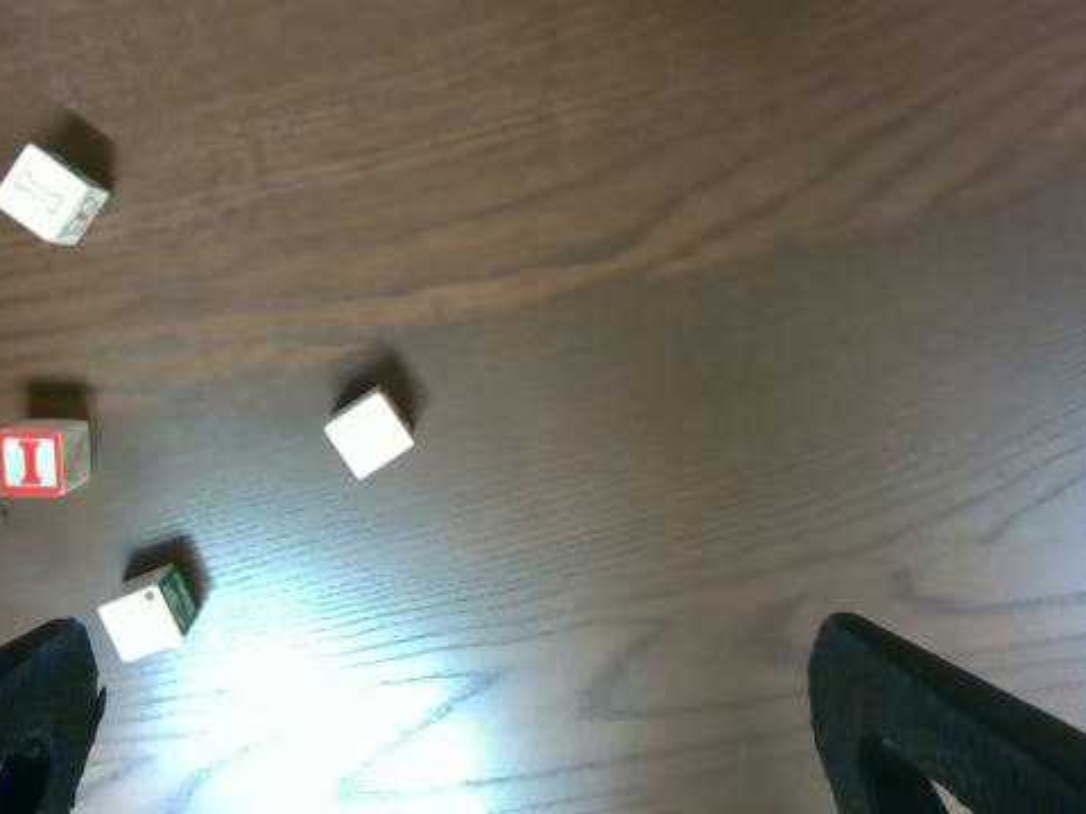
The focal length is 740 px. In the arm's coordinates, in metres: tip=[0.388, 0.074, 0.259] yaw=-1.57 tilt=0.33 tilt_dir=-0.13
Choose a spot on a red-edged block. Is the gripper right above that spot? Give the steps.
Red-edged block: pixel (44, 448)
Where the gripper would land: (419, 421)
Gap right in the picture: about -0.168 m
Gap up in the picture: about -0.008 m
Picture right, in the arm's axes = (cos(yaw), sin(yaw)) = (cos(-1.57), sin(-1.57)) = (0.001, -1.000)
Picture up, in the arm's axes = (-sin(yaw), cos(yaw)) = (1.000, 0.001)
Move = gap right * picture right + gap up * picture up = -0.168 * (0.001, -1.000) + (-0.008) * (1.000, 0.001) = (-0.008, 0.168) m
Target = tip + move = (0.388, 0.074) + (-0.008, 0.168) = (0.380, 0.242) m
Length of the move = sqrt((-0.008)^2 + 0.168^2) = 0.168 m
Lined up (within 0.02 m)? 0.168 >= 0.02, so no
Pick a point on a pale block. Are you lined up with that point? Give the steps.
Pale block: pixel (369, 433)
Where the gripper would land: (419, 421)
Gap right in the picture: about -0.023 m
Gap up in the picture: about -0.001 m
Picture right, in the arm's axes = (cos(yaw), sin(yaw)) = (cos(-1.57), sin(-1.57)) = (0.001, -1.000)
Picture up, in the arm's axes = (-sin(yaw), cos(yaw)) = (1.000, 0.001)
Move = gap right * picture right + gap up * picture up = -0.023 * (0.001, -1.000) + (-0.001) * (1.000, 0.001) = (-0.001, 0.023) m
Target = tip + move = (0.388, 0.074) + (-0.001, 0.023) = (0.387, 0.097) m
Length of the move = sqrt((-0.001)^2 + 0.023^2) = 0.023 m
Lined up (within 0.02 m)? 0.023 >= 0.02, so no
